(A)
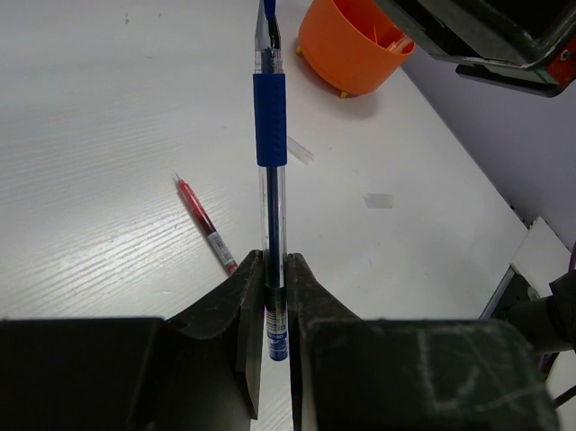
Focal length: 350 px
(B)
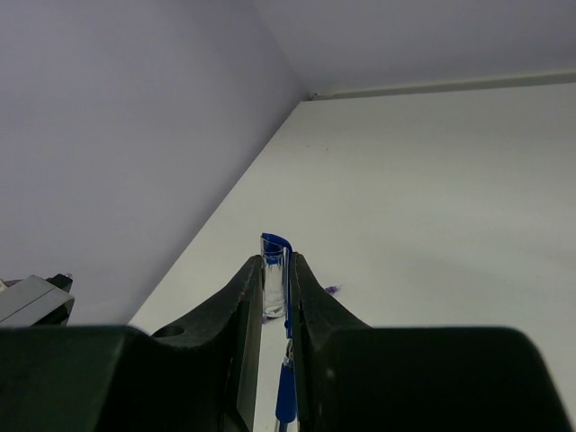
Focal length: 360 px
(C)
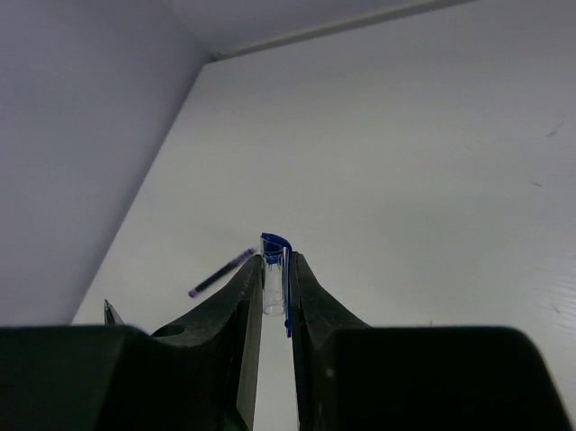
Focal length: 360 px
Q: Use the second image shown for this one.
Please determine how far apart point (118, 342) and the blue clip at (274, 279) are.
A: roughly 118 millimeters
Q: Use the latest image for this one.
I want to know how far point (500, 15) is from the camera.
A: Depth: 393 millimeters.
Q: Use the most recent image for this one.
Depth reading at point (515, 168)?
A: Approximately 313 millimeters.
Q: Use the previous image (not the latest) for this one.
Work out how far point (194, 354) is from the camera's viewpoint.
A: Point (194, 354) sits about 44 millimeters away.
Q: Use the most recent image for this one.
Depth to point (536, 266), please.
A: About 273 millimeters.
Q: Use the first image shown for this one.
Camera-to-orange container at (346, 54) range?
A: Estimated at 431 millimeters.
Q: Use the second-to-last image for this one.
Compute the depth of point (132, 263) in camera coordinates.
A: Roughly 655 millimeters.
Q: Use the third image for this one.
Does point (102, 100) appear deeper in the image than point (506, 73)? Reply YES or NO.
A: YES
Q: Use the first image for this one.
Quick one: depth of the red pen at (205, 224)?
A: Maybe 308 millimeters.
